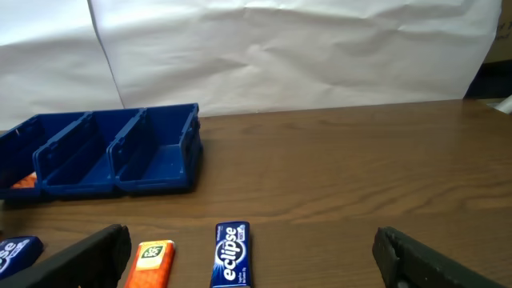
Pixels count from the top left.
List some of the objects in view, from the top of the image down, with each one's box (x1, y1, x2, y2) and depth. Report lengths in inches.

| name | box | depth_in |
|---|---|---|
| blue plastic bin | [109, 104, 202, 193] | 19.5 |
| blue plastic bin | [34, 109, 142, 198] | 16.1 |
| blue plastic bin | [0, 112, 83, 200] | 16.6 |
| blue eclipse gum pack | [210, 222, 252, 288] | 9.8 |
| blue eclipse gum pack | [0, 236, 43, 279] | 10.9 |
| orange tic tac box | [125, 240, 174, 288] | 10.3 |

